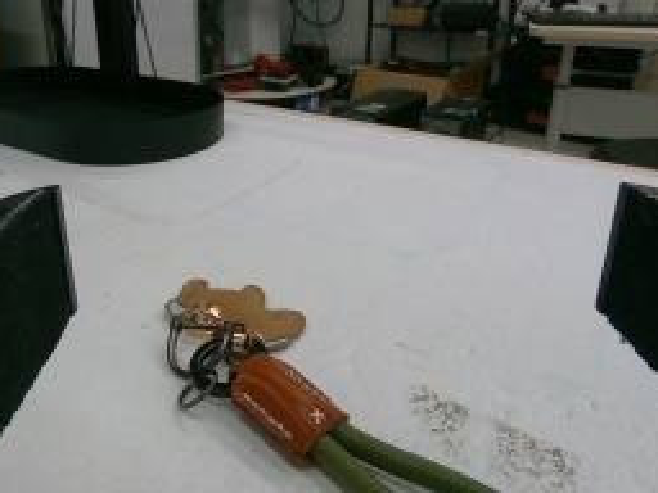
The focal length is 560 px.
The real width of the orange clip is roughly 19mm.
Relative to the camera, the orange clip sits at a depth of 168mm.
